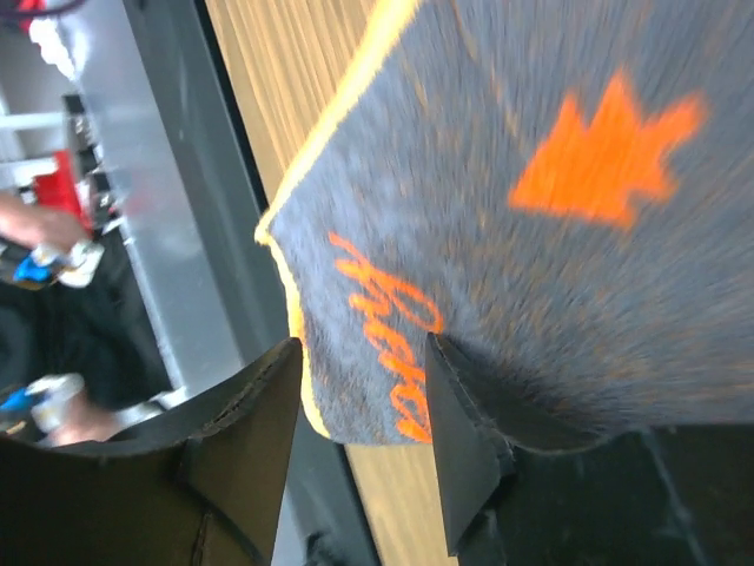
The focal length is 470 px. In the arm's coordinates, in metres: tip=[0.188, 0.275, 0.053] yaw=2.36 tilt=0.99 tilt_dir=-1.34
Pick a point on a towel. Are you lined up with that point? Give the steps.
Towel: at (520, 183)
Spot straight below the gripper: (415, 325)
Offset right in the picture ≈ 0.035 m
Offset up in the picture ≈ 0.054 m
Picture right, in the arm's axes = (cos(yaw), sin(yaw)) = (cos(2.36), sin(2.36)) = (-0.710, 0.704)
Picture up, in the arm's axes = (-sin(yaw), cos(yaw)) = (-0.704, -0.710)
Move = offset right × picture right + offset up × picture up = 0.035 × (-0.710, 0.704) + 0.054 × (-0.704, -0.710) = (-0.063, -0.014) m
Goal = tip + move = (0.188, 0.275) + (-0.063, -0.014) = (0.125, 0.261) m
Distance to move = √((-0.063)² + (-0.014)²) = 0.065 m
Lined up (within 0.02 m)? 0.065 ≥ 0.02, so no
